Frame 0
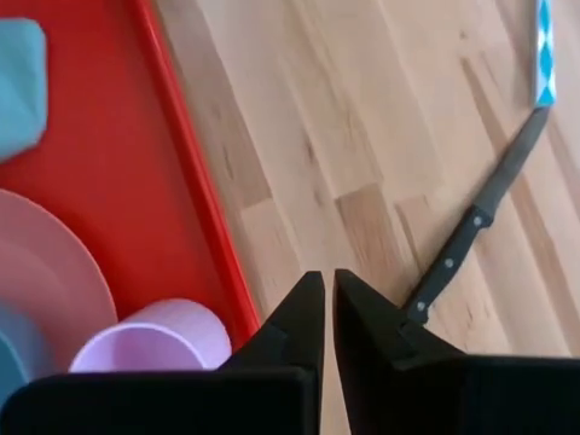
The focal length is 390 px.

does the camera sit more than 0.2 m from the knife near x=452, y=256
Yes
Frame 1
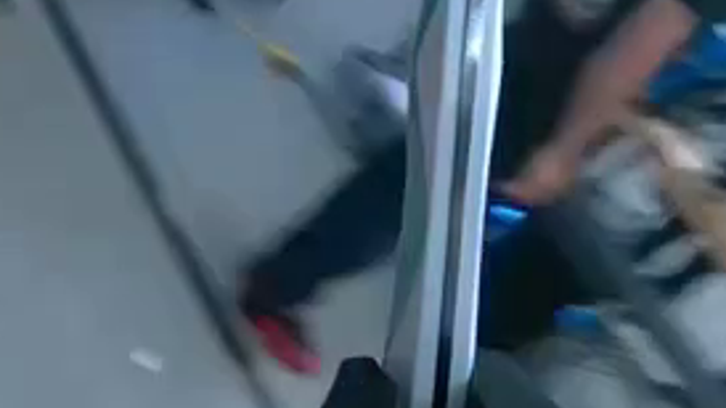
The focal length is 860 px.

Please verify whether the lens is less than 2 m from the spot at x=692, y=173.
No
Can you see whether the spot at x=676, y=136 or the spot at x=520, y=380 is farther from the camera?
The spot at x=676, y=136
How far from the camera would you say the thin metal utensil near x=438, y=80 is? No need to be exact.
0.10 m
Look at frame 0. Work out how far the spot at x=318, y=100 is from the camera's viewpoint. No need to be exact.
0.32 m
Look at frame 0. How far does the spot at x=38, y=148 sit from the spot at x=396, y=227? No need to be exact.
0.30 m
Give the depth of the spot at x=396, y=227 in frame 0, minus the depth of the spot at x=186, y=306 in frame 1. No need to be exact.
-1.74 m
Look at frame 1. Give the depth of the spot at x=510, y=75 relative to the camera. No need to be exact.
1.81 m
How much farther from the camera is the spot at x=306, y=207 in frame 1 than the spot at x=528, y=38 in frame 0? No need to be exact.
2.43 m
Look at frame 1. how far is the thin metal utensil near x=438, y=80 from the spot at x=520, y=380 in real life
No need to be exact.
0.03 m
